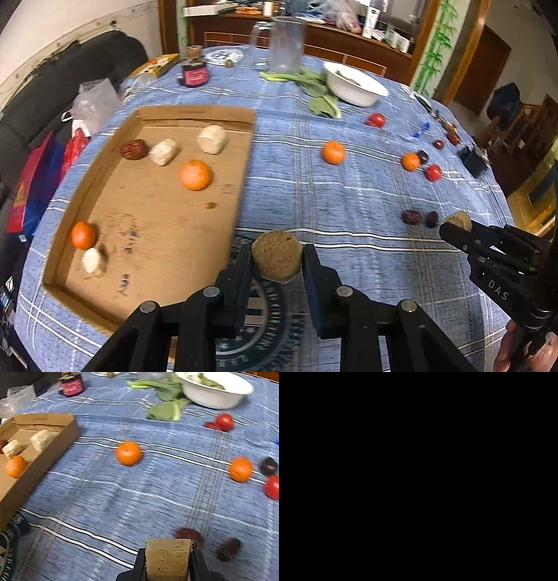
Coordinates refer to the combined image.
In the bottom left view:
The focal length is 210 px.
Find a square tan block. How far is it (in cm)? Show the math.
Position in the image: (167, 563)
Opposite edges: (145, 564), (188, 564)
Size in pixels = 188 - 145 = 43 px
Actual size ~ 2.2 cm
Depth = focal length * actual size / size in pixels = 210 * 2.2 / 43 = 10.7 cm
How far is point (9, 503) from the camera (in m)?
0.210
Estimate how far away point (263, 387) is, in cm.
43.9
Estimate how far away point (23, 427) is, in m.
0.353
